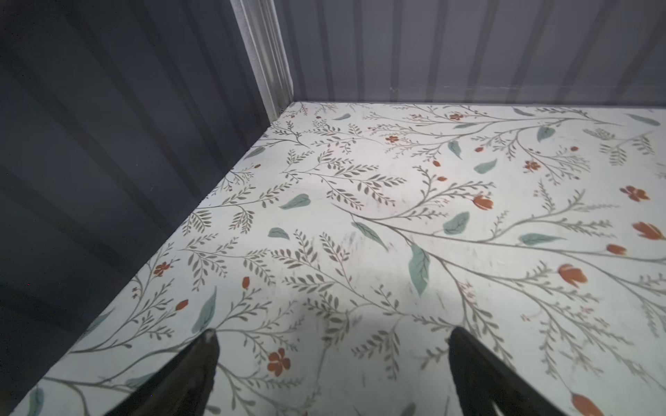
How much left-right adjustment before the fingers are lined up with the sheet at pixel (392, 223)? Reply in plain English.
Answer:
To be in line with the sheet, the fingertips should slide 5.4 cm right.
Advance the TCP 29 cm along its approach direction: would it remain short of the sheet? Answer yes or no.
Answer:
no
